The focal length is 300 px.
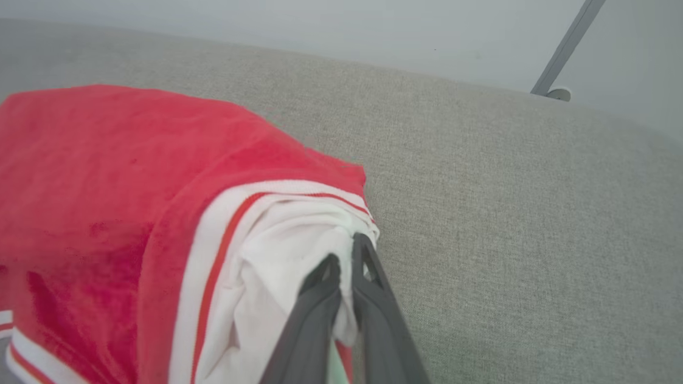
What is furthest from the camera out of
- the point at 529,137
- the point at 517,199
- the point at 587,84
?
the point at 587,84

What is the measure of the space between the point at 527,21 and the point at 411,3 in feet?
0.545

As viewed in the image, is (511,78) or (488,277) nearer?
(488,277)

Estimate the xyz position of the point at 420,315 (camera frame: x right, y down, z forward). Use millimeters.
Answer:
(45, 71, 174)

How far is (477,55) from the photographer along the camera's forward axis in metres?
0.467

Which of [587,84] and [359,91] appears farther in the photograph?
[587,84]

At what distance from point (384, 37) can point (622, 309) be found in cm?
43.7

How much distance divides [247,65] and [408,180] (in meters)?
0.212

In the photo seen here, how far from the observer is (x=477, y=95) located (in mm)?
324

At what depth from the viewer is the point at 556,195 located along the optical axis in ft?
0.774

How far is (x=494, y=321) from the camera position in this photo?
175 mm

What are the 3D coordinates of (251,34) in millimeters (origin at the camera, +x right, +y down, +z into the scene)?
(-148, -260, 494)

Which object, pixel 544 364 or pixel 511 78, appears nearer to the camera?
pixel 544 364

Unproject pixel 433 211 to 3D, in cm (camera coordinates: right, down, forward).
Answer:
(6.6, 1.4, 21.5)

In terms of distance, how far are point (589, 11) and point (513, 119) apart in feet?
0.969

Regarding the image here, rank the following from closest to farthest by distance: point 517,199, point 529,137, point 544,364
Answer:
1. point 544,364
2. point 517,199
3. point 529,137

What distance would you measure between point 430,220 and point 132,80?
300 millimetres

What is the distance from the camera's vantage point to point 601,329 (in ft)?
0.584

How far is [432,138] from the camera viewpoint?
26.0 centimetres

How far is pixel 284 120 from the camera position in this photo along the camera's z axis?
26.0cm

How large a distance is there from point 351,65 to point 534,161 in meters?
0.214

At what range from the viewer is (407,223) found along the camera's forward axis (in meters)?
0.207

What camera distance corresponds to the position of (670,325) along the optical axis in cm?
18.4
